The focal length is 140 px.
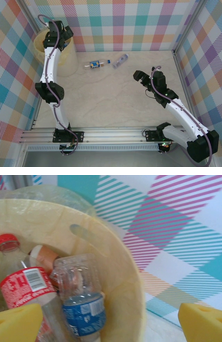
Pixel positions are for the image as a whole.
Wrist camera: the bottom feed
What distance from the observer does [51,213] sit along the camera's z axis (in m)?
0.218

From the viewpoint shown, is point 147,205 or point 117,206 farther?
point 117,206

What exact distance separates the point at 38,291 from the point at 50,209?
126 millimetres

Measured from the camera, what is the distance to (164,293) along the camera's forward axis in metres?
0.397

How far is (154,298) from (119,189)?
339mm

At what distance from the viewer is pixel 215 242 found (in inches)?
9.54

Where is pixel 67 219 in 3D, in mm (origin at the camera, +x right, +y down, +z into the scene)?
(-69, -66, 229)

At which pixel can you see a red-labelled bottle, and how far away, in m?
(26, 284), 0.178 m

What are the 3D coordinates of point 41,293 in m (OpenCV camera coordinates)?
(-0.090, 0.046, 0.181)

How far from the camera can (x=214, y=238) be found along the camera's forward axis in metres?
0.239

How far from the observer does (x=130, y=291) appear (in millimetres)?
187

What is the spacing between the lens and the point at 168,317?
1.580ft

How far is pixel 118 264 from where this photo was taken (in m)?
0.220

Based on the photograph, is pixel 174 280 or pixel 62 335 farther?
pixel 174 280

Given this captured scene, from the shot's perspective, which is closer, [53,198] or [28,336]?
[28,336]

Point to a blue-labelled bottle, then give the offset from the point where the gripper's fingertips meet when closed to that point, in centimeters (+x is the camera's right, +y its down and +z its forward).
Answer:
(81, 304), offset (-4.1, 3.1, 10.6)

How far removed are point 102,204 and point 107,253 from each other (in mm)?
106

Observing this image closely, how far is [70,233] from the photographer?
0.250 meters

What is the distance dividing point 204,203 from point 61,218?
0.228 m
